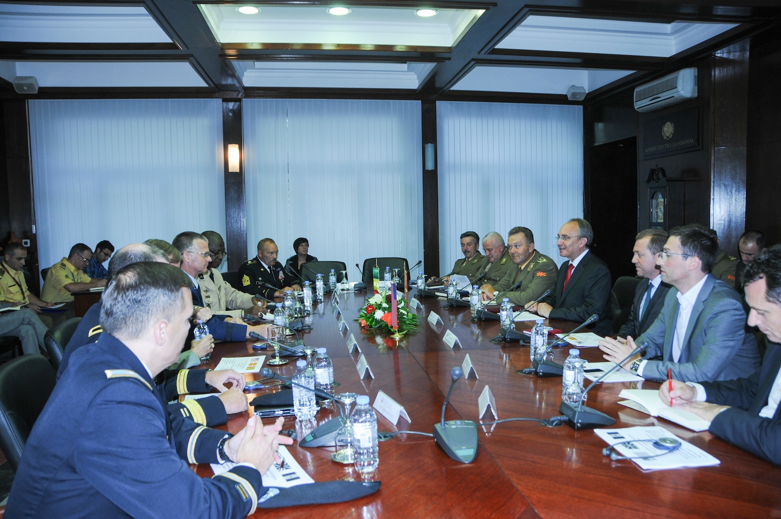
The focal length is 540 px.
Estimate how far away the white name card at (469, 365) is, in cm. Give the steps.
Edges: (466, 354), (477, 379)
Physical span ≈ 11.9 cm
Span in pixels = √((477 - 466)² + (379 - 354)²) = 27 px
Distance from the camera = focal length × physical span / span in pixels = 540 × 11.9 / 27 = 238.0 cm
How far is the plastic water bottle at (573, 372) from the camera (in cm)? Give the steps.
Edges: (577, 348), (570, 402)
Physical span ≈ 19.7 cm
Span in pixels = √((577 - 570)² + (402 - 348)²) = 54 px
Distance from the camera = focal length × physical span / span in pixels = 540 × 19.7 / 54 = 197.0 cm
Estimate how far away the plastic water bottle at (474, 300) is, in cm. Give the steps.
Edges: (475, 285), (474, 319)
Physical span ≈ 25.7 cm
Span in pixels = √((475 - 474)² + (319 - 285)²) = 34 px
Distance from the camera = focal length × physical span / span in pixels = 540 × 25.7 / 34 = 408.2 cm
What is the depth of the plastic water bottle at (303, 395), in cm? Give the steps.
Edges: (298, 360), (308, 420)
Physical span ≈ 21.4 cm
Span in pixels = √((308 - 298)² + (420 - 360)²) = 61 px
Distance from the camera = focal length × physical span / span in pixels = 540 × 21.4 / 61 = 189.4 cm
